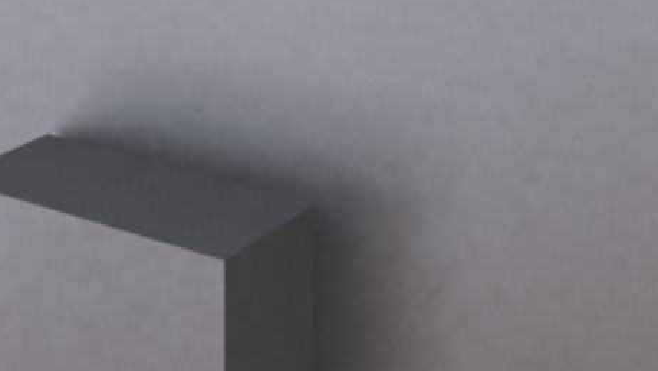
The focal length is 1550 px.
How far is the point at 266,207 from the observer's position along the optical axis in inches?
9.50

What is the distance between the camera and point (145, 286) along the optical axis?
0.233 meters

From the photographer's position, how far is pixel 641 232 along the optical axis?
0.217 meters

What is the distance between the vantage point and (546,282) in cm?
22.8

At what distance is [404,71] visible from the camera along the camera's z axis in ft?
0.750

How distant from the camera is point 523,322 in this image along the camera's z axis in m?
0.232

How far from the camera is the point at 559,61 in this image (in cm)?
21.5

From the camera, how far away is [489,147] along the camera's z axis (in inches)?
8.87
